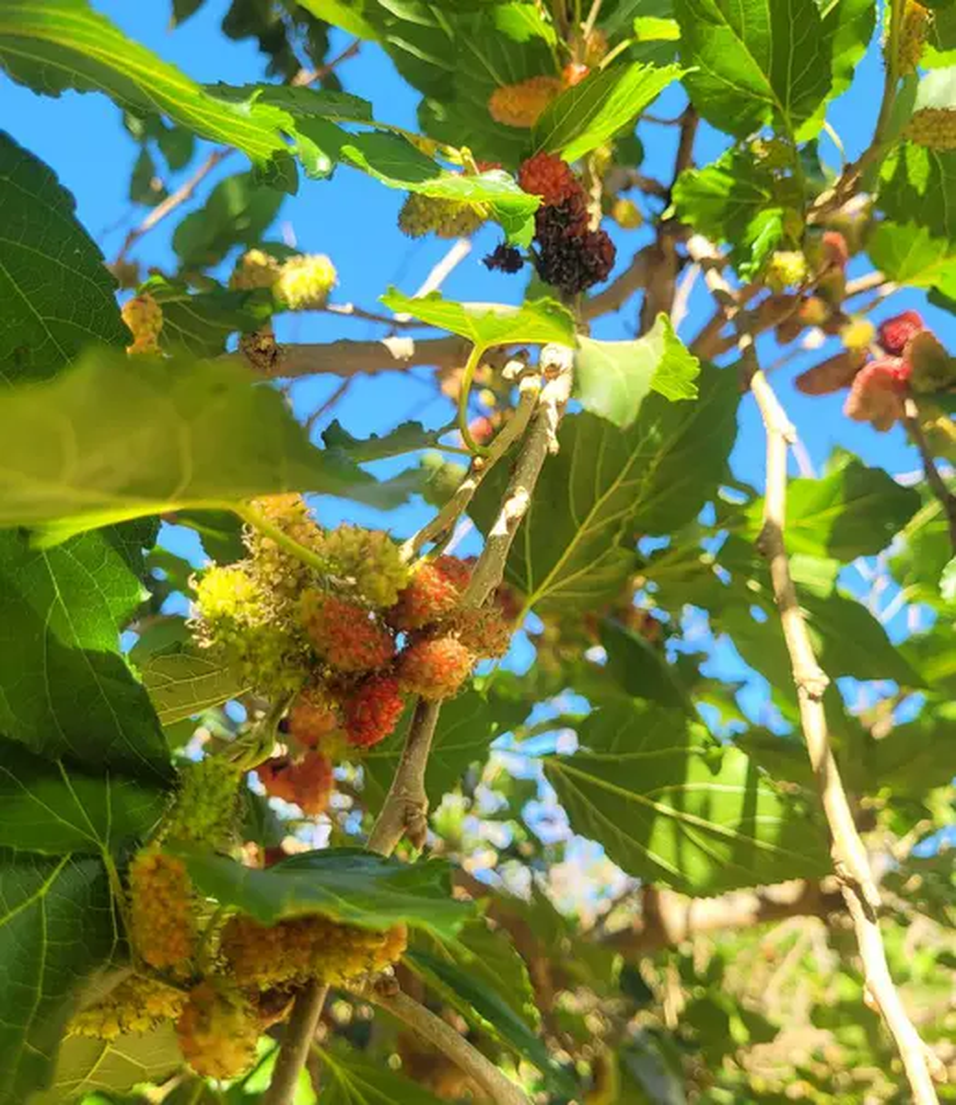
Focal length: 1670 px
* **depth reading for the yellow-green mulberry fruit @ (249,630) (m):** 0.280
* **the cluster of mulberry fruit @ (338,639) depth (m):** 0.277
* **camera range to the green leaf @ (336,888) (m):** 0.251
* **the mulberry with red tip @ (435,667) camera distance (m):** 0.287
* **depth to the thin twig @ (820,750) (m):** 0.317
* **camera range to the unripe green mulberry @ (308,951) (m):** 0.260
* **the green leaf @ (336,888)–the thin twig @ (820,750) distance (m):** 0.109
